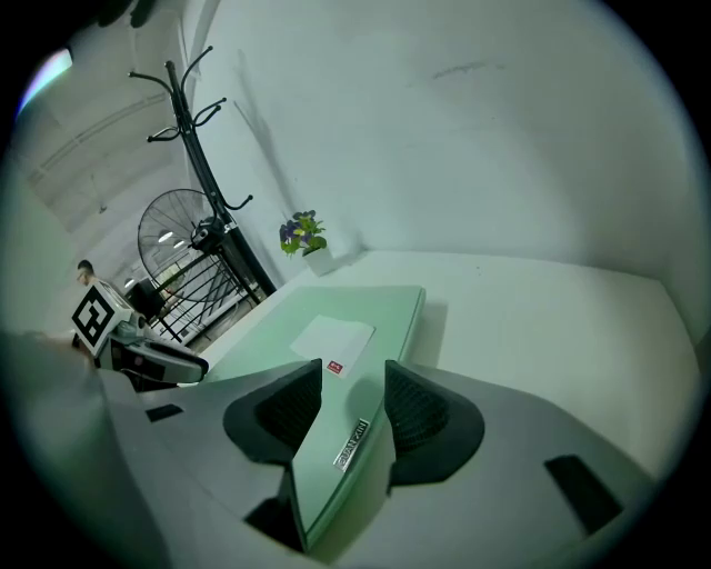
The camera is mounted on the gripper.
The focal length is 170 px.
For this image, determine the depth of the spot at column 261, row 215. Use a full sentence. Relative to the camera, the spot at column 261, row 215 sits at a depth of 77.5 cm.
